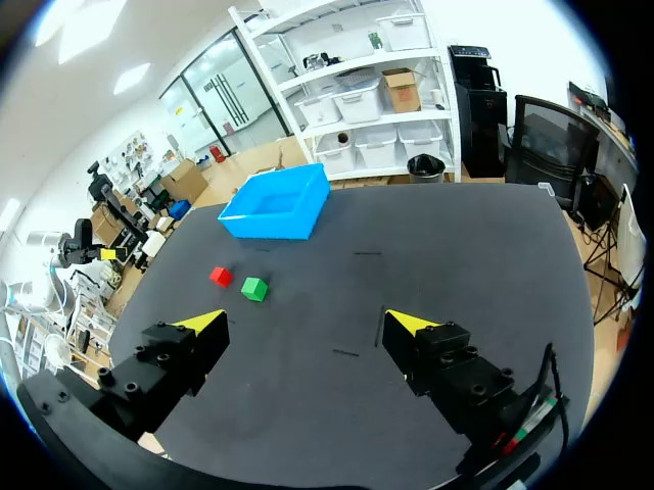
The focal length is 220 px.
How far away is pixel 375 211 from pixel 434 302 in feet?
0.68

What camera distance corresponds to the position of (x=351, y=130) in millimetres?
1381

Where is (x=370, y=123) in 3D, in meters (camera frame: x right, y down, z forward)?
(0.347, -0.721, 1.181)

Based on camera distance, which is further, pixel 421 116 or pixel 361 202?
pixel 421 116

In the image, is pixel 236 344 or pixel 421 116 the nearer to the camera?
pixel 236 344

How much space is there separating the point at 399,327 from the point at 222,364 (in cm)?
32.5

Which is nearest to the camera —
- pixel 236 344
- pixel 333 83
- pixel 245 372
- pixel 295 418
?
pixel 295 418

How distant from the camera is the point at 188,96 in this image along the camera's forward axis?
9.401ft

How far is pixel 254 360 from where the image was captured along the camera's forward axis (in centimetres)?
28.0

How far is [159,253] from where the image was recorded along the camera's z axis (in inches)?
26.31

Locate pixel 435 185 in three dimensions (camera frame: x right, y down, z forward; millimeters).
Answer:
(244, -107, 379)

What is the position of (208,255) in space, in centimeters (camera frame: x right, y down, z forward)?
(-27.6, 4.5, 51.8)

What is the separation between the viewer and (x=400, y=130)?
4.377ft

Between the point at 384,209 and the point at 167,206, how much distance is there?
406.2 cm

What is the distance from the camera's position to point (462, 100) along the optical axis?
0.97 metres

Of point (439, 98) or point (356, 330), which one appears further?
point (439, 98)

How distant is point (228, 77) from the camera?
8.639 ft

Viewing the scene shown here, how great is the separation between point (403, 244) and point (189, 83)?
440.0 cm

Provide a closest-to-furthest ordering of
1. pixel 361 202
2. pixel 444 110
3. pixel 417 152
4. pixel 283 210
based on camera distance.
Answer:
pixel 361 202 < pixel 283 210 < pixel 444 110 < pixel 417 152

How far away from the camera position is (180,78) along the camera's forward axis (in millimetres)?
2546

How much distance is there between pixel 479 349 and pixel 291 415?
0.804 feet

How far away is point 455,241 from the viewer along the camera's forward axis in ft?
0.93

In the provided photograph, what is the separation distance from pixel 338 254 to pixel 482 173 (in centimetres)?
156.7
